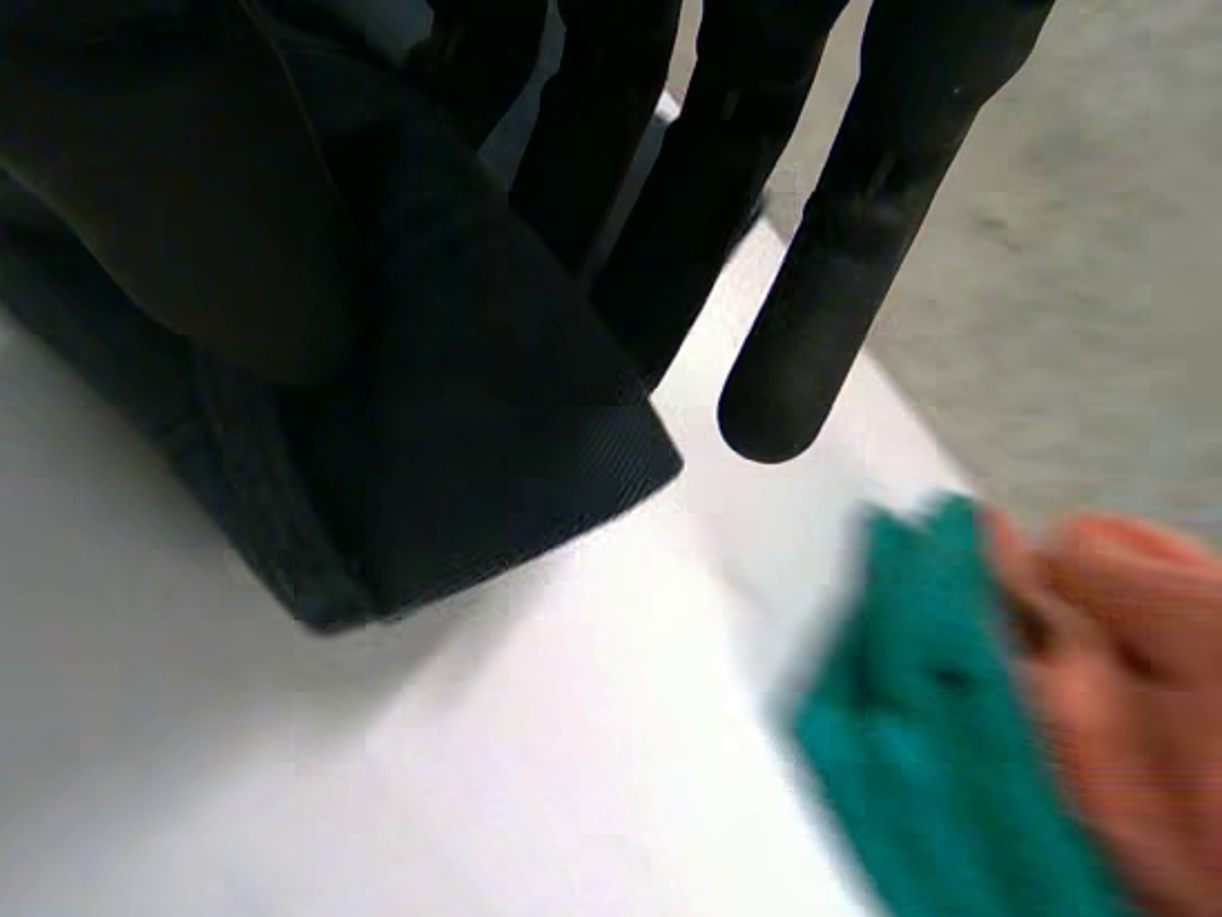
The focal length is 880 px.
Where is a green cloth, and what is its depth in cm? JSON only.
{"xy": [913, 730], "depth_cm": 23.8}
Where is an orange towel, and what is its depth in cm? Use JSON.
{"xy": [1116, 596], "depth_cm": 24.8}
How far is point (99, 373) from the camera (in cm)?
15.3
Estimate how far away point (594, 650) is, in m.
0.22
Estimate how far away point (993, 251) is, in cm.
56.4
